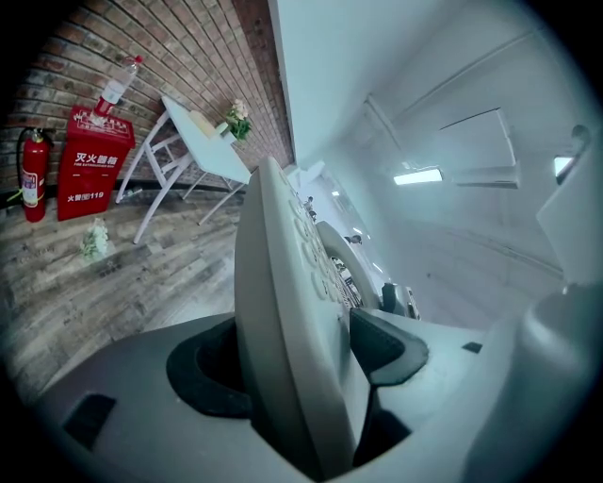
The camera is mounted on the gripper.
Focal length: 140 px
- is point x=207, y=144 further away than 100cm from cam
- No
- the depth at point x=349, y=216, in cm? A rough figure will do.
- About 409cm
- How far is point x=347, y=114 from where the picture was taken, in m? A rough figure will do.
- About 1.85m
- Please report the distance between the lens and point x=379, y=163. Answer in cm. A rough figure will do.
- About 294cm
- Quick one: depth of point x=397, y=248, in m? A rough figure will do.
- About 3.55m
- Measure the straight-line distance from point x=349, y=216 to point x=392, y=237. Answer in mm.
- About 1369mm
